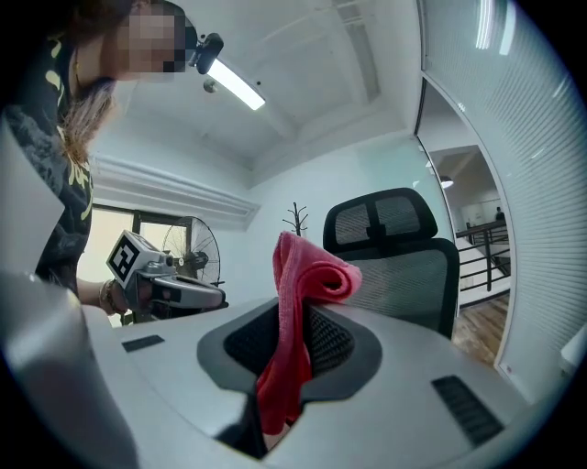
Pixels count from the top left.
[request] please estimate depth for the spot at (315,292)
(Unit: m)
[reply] about 0.10 metres
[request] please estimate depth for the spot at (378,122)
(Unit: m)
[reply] about 1.62 metres
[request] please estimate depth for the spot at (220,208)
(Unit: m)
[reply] about 2.47 metres
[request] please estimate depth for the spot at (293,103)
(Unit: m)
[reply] about 1.93 metres
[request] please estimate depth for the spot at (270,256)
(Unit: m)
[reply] about 2.46 metres
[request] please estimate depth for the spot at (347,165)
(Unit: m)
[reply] about 1.83 metres
